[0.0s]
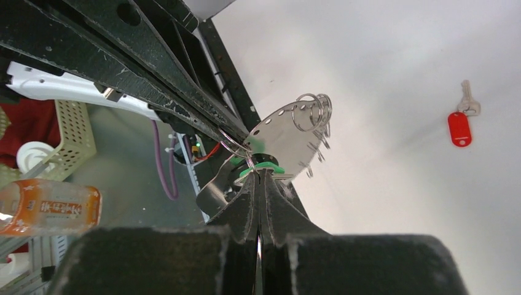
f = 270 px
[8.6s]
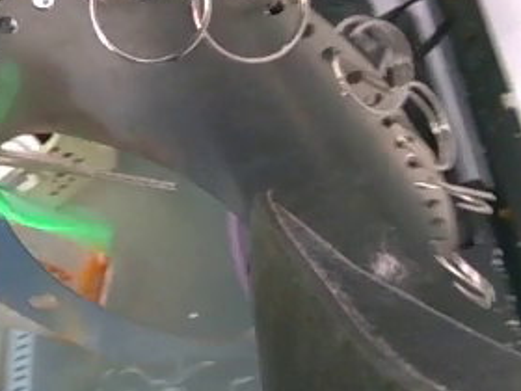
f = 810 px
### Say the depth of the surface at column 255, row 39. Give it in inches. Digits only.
5.8

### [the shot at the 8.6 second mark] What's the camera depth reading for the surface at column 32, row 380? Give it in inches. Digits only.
30.1

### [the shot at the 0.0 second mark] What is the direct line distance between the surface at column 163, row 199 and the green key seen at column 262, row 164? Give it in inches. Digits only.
15.8

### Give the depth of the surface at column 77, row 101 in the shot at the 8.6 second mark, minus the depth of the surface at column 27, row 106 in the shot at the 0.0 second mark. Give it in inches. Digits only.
-19.4

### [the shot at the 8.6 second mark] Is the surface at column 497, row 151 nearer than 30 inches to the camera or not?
yes

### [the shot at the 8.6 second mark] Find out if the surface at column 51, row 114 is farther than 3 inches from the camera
yes

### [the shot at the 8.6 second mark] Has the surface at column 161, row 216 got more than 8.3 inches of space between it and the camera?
no

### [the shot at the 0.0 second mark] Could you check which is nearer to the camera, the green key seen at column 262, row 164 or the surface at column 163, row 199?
green key seen at column 262, row 164

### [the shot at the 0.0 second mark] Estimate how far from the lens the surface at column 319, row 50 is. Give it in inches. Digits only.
18.3

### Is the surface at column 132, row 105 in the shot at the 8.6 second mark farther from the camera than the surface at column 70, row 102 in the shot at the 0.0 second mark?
no

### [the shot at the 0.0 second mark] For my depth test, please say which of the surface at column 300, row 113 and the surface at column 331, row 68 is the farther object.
surface at column 331, row 68

